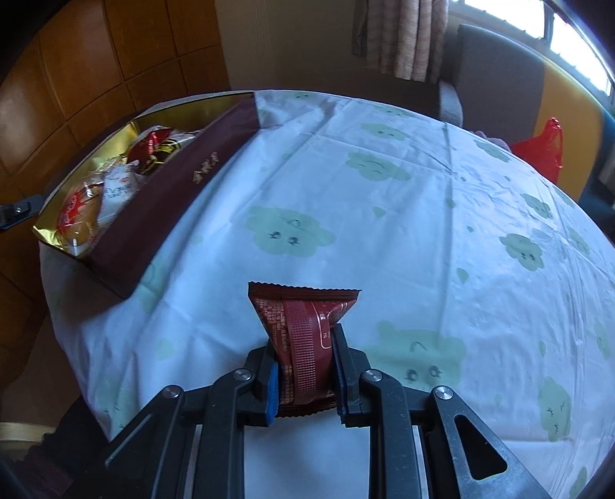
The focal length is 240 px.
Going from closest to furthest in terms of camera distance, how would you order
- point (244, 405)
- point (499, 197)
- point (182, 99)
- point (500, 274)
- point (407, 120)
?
1. point (244, 405)
2. point (500, 274)
3. point (499, 197)
4. point (407, 120)
5. point (182, 99)

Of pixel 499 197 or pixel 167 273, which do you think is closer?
pixel 167 273

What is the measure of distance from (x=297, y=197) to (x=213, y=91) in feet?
5.721

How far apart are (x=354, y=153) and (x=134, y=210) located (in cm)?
22.1

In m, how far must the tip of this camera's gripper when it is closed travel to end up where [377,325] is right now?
0.042

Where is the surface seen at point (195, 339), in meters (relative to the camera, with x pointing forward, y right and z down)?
(0.128, -0.067, 0.044)

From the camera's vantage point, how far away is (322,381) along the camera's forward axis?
0.288 ft

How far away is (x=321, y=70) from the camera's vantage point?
1.016m

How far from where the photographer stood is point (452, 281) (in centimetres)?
14.7

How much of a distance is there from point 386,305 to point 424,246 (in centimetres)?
6.3

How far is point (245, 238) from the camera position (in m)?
0.171

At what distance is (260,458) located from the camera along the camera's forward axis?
92 millimetres

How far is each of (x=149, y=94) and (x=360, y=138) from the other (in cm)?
142.5

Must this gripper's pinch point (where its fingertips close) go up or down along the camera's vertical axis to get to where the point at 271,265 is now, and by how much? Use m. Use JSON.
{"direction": "up", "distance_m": 0.038}

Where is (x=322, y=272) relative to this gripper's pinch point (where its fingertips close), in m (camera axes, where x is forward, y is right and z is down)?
(0.026, 0.010, -0.033)

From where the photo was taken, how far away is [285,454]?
0.308 ft

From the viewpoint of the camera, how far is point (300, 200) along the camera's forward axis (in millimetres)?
194

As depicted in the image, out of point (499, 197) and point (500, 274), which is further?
point (499, 197)

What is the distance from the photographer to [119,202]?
15.9cm

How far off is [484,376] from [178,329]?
0.197 m

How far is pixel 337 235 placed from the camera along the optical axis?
0.173 m

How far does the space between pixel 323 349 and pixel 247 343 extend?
2.25 inches

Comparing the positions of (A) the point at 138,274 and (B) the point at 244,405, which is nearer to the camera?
(B) the point at 244,405

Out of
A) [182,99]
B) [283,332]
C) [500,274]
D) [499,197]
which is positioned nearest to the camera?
[283,332]

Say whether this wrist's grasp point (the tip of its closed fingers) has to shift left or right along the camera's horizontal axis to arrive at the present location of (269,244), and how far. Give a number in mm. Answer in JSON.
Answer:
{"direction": "left", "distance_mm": 27}

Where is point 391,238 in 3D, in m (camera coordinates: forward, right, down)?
(0.170, 0.065, -0.022)

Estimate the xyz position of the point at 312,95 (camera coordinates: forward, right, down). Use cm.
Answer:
(35.1, 1.3, -32.0)
